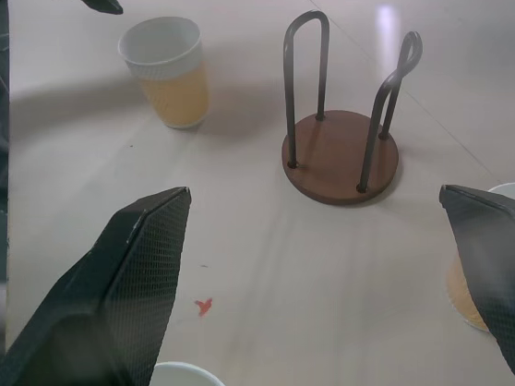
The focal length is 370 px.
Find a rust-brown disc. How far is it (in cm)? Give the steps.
Pixel: (332, 143)
Opposite edges: (282, 157), (398, 157)
Size in pixels = 398 - 282 = 116 px
Real size ≈ 10.4 cm
Depth = focal length * real size / size in pixels = 370 * 10.4 / 116 = 33.2 cm
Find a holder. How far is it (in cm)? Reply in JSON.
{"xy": [329, 171], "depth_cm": 32.0}
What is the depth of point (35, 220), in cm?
31.0
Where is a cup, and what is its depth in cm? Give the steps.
Pixel: (160, 49)
Opposite edges: (156, 19), (171, 127)
Size in pixels = sqrt((171 - 156)^2 + (127 - 19)^2) = 109 px
Real size ≈ 10.9 cm
Depth = focal length * real size / size in pixels = 370 * 10.9 / 109 = 37.0 cm
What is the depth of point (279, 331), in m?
0.245
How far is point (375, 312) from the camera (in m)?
0.249
